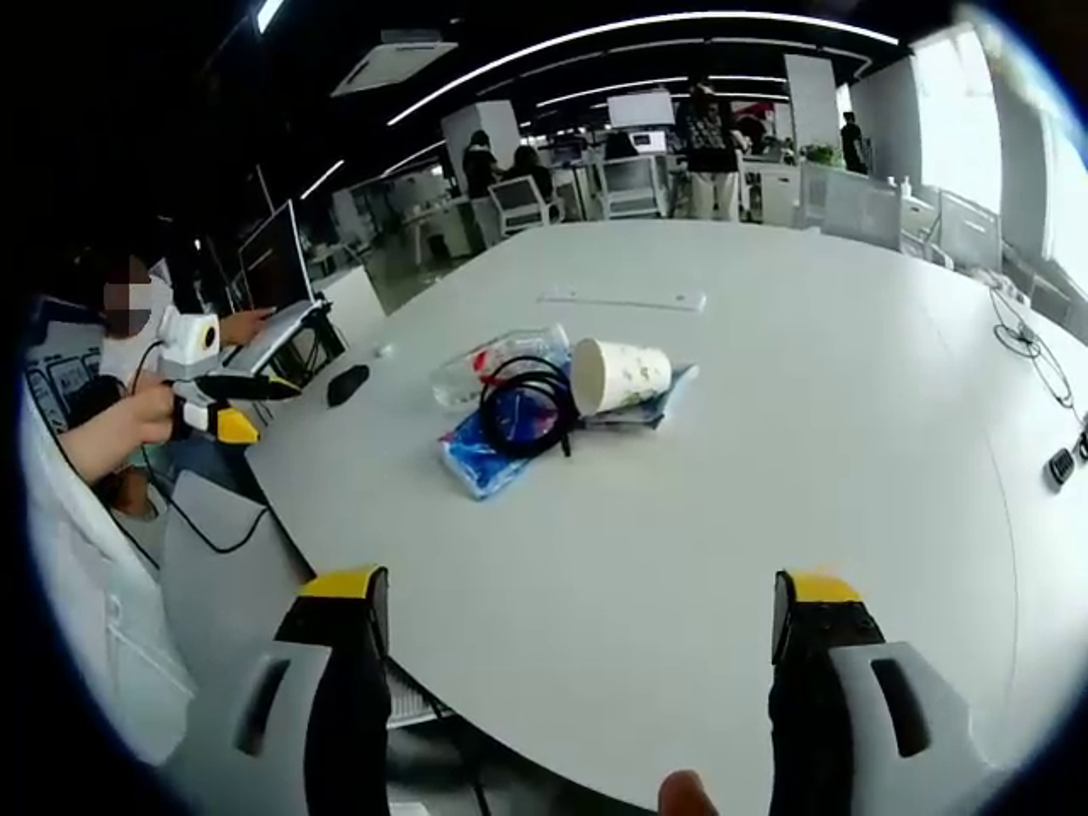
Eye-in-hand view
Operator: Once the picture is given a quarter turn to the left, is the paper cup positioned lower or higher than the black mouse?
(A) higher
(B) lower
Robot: (A) higher
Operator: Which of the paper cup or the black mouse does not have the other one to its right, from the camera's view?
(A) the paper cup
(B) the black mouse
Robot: (A) the paper cup
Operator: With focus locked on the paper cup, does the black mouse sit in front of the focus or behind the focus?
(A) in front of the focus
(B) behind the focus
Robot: (B) behind the focus
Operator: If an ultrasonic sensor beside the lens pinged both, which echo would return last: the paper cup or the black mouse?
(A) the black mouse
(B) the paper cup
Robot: (A) the black mouse
